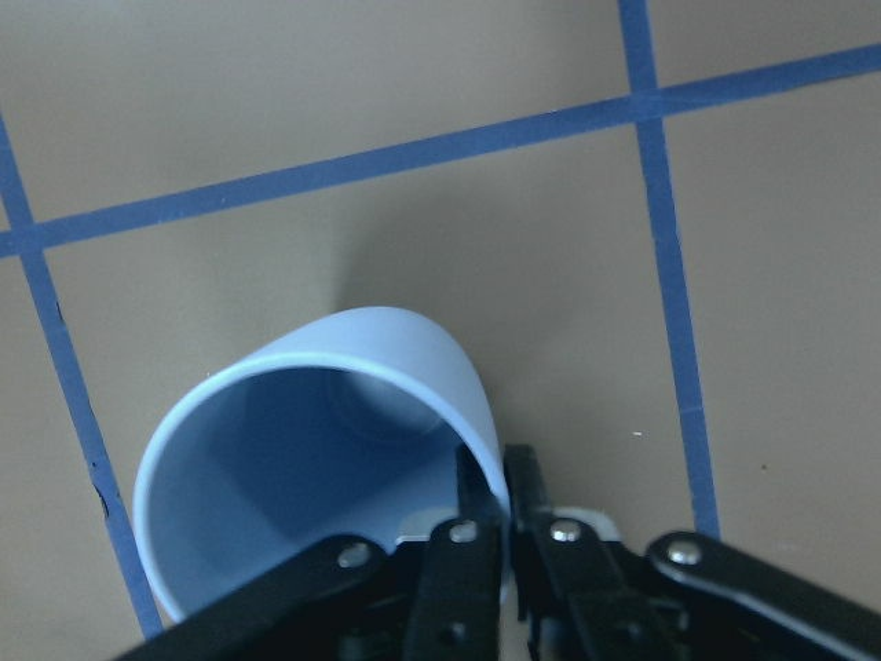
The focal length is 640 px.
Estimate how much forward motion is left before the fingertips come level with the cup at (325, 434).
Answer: Approximately 2.6 inches
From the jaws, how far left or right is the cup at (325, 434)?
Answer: Left: 2.3 inches
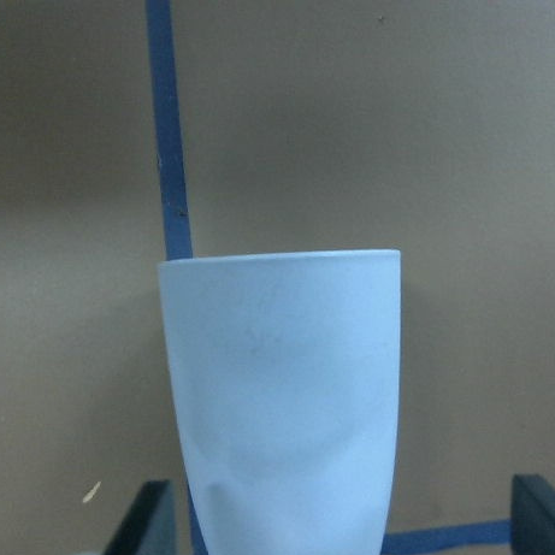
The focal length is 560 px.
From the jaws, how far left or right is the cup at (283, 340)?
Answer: Left: 0.6 inches
